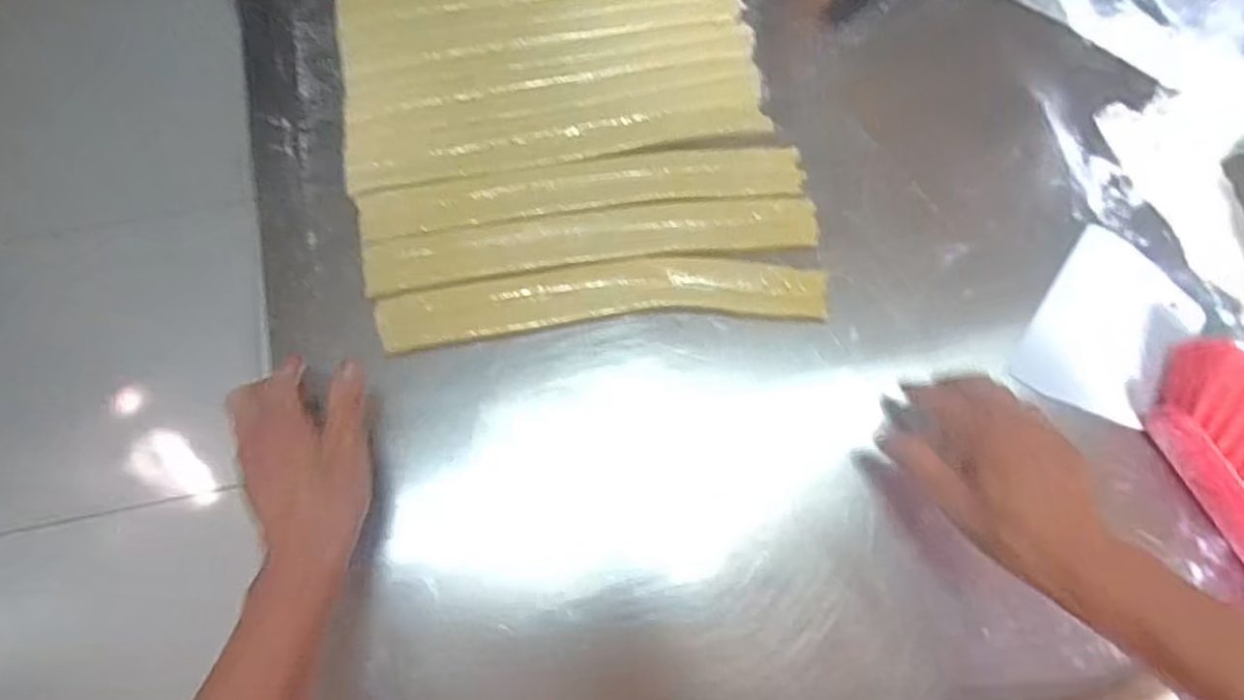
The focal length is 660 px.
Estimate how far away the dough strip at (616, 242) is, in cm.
50.9
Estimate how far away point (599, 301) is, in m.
0.491
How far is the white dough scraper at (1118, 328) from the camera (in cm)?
49.8
